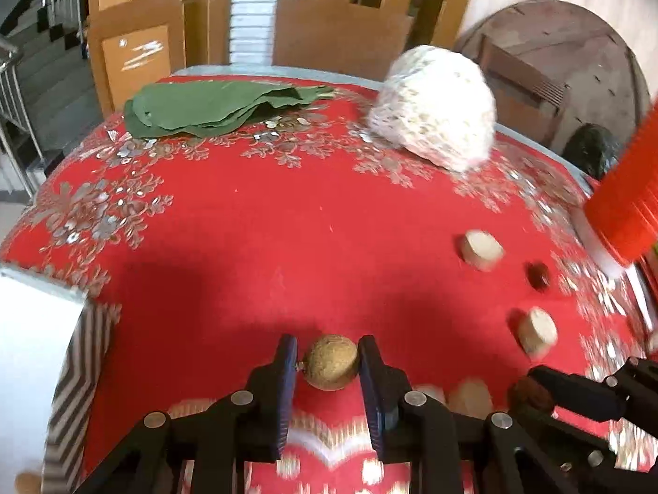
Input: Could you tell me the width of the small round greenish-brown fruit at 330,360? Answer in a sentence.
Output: A grasp on the small round greenish-brown fruit at 330,360 requires a jaw opening of about 2.1 centimetres.
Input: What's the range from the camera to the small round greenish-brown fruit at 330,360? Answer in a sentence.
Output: The small round greenish-brown fruit at 330,360 sits 10.4 centimetres from the camera.
